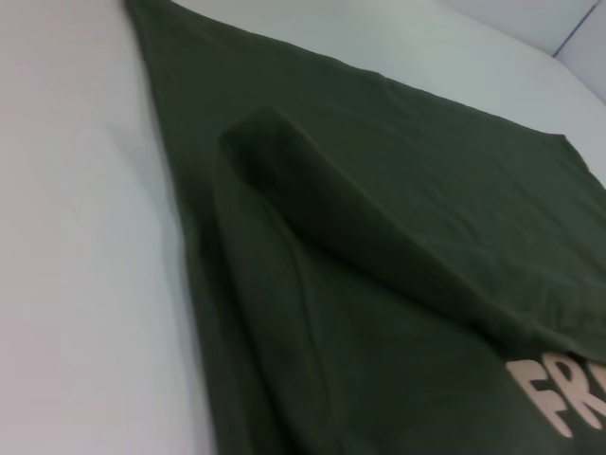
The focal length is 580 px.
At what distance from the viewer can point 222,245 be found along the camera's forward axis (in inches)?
10.68

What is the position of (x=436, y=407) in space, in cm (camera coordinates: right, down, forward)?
(6.3, 7.9, 26.1)

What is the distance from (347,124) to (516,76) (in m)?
0.480

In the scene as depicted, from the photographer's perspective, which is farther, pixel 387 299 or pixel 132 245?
pixel 387 299

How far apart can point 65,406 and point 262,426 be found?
0.069m

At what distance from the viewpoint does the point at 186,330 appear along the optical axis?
9.04 inches

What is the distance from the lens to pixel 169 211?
0.901ft

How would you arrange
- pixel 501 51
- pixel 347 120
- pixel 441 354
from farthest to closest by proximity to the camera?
1. pixel 501 51
2. pixel 347 120
3. pixel 441 354

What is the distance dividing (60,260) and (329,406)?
0.395 ft

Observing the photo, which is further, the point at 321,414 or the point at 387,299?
the point at 387,299

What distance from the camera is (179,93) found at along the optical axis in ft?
1.157

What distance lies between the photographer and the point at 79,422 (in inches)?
7.29

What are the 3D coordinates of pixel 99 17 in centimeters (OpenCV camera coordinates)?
(-12.7, -13.8, 37.7)

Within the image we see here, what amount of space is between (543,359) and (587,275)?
0.140m

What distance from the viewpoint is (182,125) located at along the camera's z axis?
32.9cm

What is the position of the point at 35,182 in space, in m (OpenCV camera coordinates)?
(-0.111, -0.021, 0.249)

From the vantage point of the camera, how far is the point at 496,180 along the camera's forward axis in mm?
494

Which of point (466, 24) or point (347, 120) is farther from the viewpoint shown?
point (466, 24)

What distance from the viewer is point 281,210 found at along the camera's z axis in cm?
31.1

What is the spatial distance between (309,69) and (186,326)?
0.994 ft

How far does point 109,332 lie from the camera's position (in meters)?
0.213

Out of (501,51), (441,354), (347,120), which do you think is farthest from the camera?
(501,51)

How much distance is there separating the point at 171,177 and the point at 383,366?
5.49 inches
